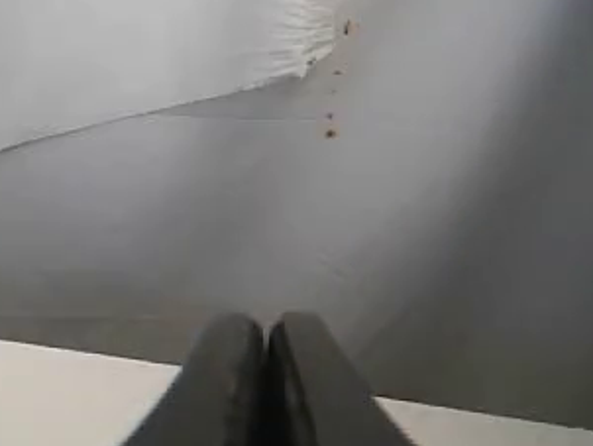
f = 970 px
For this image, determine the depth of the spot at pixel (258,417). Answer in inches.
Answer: 4.1 in.
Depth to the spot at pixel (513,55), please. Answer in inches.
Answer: 39.5 in.
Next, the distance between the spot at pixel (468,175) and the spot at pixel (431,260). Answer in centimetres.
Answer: 10.4 cm.
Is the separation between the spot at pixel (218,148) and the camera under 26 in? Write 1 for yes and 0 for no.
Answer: 0
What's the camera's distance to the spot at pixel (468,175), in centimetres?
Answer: 104.9 cm.
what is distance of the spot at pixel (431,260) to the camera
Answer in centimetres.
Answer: 108.2 cm.
